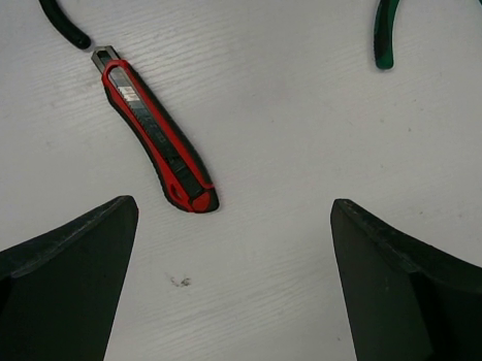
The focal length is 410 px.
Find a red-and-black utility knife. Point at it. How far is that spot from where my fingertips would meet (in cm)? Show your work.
Where the fingertips would meet: at (232, 206), depth ≈ 14.9 cm
Red-and-black utility knife: at (188, 188), depth ≈ 32.2 cm
Forward = object depth - fingertip depth = 32.2 - 14.9 = 17.3 cm
Right of the fingertips ≈ -4.2 cm
Down from the fingertips ≈ 0.5 cm
Straight-line distance = √(forward² + right² + down²) = √(17.3² + (-4.2)² + 0.5²) = 17.8 cm
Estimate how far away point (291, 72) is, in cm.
33.8
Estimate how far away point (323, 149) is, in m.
0.341
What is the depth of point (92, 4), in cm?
33.0
